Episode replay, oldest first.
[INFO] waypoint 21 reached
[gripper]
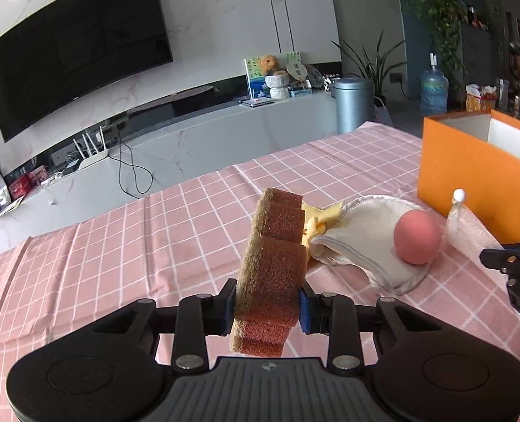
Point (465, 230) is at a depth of 18.7 centimetres.
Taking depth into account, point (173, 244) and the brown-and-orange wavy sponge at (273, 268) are 25.2 centimetres apart.
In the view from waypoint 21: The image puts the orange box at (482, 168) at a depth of 20.6 centimetres.
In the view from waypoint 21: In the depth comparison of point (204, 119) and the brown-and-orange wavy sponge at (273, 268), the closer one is the brown-and-orange wavy sponge at (273, 268).
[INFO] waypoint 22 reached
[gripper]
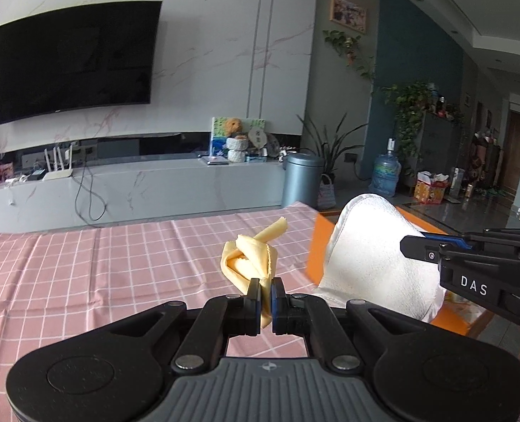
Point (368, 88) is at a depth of 221.8 centimetres.
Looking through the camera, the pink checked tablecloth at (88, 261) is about 42.3 centimetres away.
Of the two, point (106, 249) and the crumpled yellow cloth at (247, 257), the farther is point (106, 249).
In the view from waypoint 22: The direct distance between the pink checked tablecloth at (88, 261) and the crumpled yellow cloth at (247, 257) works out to 42.1 centimetres.
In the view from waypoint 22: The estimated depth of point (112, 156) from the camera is 153.9 centimetres.
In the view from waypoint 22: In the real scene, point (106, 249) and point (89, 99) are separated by 129.8 centimetres, point to point.
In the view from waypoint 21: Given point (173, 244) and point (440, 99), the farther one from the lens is point (440, 99).
